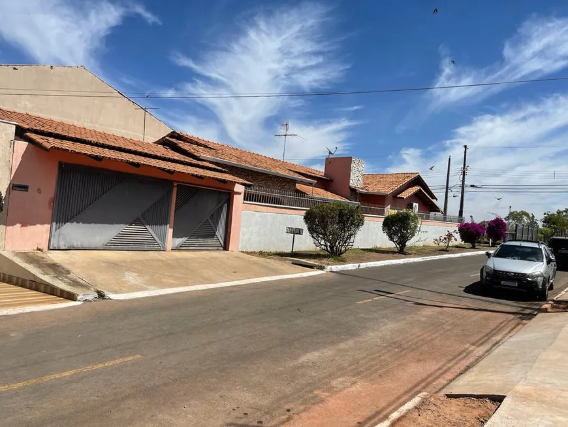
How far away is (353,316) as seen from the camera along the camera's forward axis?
26.2ft

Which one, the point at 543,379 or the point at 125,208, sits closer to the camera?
the point at 543,379

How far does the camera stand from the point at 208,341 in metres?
5.92

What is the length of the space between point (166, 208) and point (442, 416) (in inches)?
458

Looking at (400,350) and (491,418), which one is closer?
(491,418)

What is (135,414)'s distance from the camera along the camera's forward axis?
12.1 feet

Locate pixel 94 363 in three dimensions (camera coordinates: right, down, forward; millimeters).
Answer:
(-2207, 1753, 4844)

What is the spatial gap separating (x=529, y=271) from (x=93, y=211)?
39.3 feet

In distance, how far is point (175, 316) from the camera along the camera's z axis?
23.9 feet

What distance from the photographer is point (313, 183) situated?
24828 millimetres

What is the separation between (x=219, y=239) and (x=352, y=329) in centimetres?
979

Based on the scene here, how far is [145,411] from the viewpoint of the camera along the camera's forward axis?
12.3 ft

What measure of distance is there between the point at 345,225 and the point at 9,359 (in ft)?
43.8

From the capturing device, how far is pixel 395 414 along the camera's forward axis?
394 cm

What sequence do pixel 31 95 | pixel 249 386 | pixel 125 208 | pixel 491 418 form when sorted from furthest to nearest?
pixel 31 95
pixel 125 208
pixel 249 386
pixel 491 418

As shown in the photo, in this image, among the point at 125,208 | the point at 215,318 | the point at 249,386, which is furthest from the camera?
the point at 125,208

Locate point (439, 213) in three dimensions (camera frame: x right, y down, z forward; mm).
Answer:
(13594, 0, 36219)

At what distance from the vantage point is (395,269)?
16.5 m

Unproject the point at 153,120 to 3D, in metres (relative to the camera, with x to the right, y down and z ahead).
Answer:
(-9.86, -6.99, 31.27)

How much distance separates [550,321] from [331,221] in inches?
372

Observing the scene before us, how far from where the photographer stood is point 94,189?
11.9 m

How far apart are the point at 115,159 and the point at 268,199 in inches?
311
